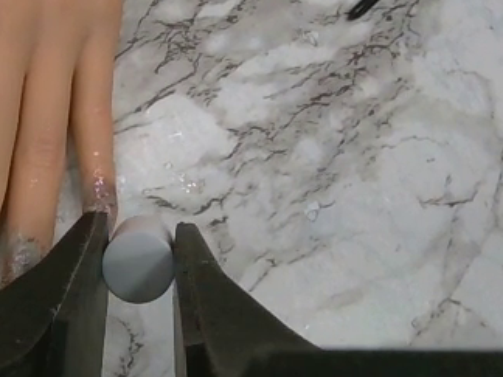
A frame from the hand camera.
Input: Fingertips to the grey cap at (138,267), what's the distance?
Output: 17 mm
